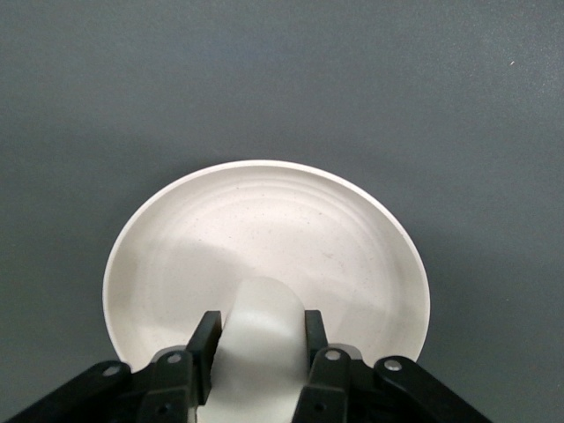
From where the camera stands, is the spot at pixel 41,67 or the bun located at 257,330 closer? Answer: The bun located at 257,330.
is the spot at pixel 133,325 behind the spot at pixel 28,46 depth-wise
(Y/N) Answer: Y.
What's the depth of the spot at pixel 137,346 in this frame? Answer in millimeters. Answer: 227 mm.
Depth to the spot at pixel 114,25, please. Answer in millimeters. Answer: 185 mm.
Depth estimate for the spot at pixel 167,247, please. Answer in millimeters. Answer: 216 mm.
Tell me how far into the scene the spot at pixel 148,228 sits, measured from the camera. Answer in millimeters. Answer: 206 mm.
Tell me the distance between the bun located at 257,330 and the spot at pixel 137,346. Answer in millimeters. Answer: 132 mm.
